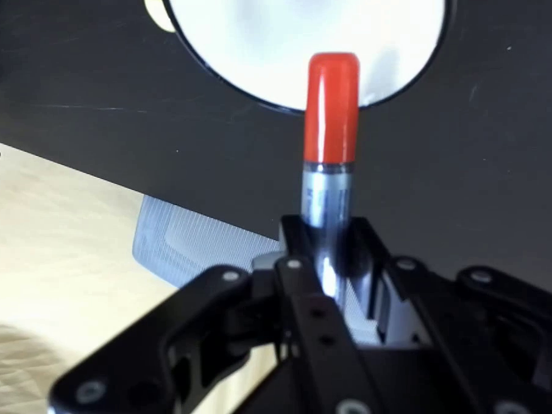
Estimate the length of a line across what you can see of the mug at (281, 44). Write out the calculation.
True size ≈ 9.3 cm
Endpoints: (187, 44), (438, 44)
Size in pixels = 438 - 187 = 251 px
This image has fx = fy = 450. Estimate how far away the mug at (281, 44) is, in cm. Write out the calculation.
Distance from the camera = focal length · true size / size in pixels = 450 · 9.3 / 251 = 16.7 cm
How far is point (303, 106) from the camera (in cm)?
18.3
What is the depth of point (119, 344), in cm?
9.4
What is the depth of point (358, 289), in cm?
15.2
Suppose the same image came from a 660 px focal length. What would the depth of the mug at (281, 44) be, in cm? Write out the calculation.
Distance from the camera = focal length · true size / size in pixels = 660 · 9.3 / 251 = 24.5 cm
